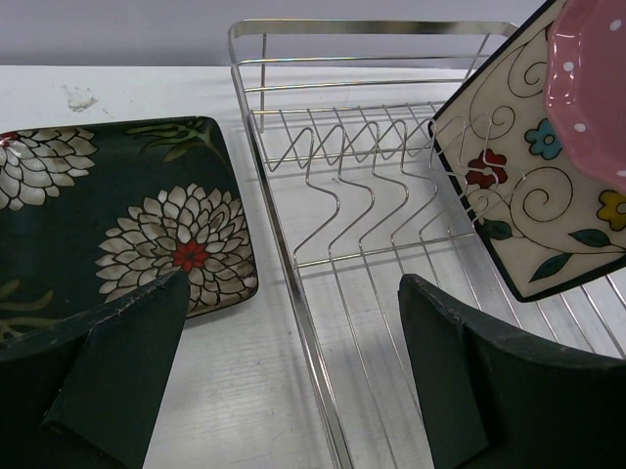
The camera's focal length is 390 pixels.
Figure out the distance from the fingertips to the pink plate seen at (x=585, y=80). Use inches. It's 10.5 inches.
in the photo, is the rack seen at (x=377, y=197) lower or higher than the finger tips The rack seen at (x=377, y=197) is higher in the photo.
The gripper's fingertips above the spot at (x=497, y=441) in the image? Yes.
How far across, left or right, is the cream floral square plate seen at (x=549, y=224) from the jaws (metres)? 0.206 metres to the right, approximately.
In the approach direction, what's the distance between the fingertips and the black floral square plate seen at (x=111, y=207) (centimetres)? That'd be 14.5 centimetres.
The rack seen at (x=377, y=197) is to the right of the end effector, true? Yes
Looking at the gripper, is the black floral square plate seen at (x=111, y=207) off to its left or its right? Left, as far as I can tell.
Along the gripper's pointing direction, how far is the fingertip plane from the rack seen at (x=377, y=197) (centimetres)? About 20.1 centimetres along the axis.
